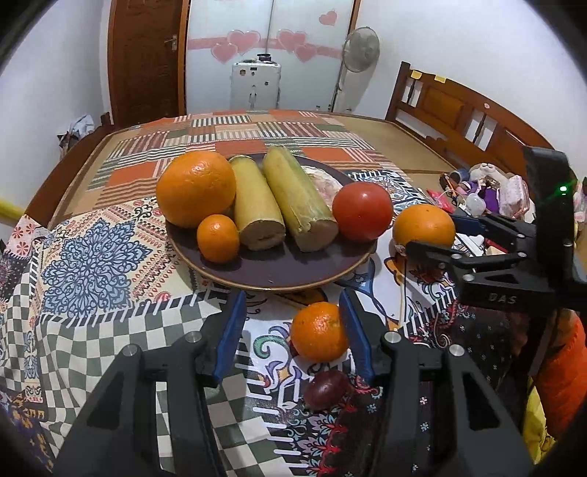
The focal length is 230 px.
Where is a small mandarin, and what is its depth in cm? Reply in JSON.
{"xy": [318, 332], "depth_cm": 11.0}
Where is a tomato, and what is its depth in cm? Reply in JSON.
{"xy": [362, 211], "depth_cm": 15.5}
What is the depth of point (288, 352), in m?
0.130
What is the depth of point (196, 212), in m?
0.150
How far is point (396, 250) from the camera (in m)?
0.212
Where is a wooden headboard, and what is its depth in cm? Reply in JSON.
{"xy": [458, 106], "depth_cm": 89.9}
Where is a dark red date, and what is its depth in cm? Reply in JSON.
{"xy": [325, 389], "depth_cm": 10.1}
